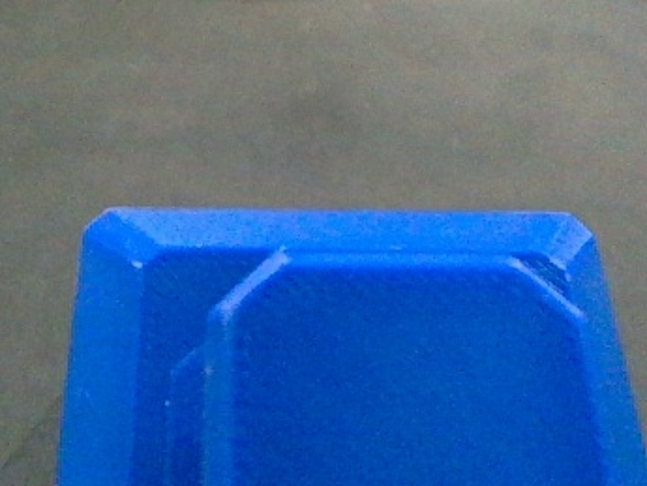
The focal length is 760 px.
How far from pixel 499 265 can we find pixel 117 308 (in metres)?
0.032

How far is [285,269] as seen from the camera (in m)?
0.062

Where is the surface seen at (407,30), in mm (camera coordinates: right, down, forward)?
(105, -269, 963)

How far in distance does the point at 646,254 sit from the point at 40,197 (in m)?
0.444

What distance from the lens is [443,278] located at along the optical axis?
6.5 centimetres

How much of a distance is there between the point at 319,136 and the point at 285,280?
0.630 meters

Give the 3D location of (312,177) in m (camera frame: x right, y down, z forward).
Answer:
(-0.010, -0.054, 0.620)

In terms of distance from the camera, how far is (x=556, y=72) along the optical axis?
875mm

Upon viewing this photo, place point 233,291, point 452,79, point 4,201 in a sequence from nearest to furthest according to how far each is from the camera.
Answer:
point 233,291, point 4,201, point 452,79

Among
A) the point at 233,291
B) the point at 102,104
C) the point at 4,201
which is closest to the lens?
the point at 233,291

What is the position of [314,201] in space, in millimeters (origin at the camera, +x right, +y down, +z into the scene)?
(-8, -32, 588)

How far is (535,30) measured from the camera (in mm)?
1002

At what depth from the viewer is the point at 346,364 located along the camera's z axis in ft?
0.208

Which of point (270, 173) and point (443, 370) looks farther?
point (270, 173)

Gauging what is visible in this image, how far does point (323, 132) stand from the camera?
692 millimetres

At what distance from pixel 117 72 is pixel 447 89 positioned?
13.69 inches

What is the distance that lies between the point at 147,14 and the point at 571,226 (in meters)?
0.944

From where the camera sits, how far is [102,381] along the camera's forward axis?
0.206 ft

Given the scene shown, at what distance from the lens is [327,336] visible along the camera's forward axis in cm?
6.3

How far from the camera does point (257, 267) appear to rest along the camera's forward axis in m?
0.063

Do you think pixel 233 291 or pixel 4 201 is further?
pixel 4 201

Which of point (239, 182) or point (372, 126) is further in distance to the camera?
point (372, 126)

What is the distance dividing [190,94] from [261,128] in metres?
0.101
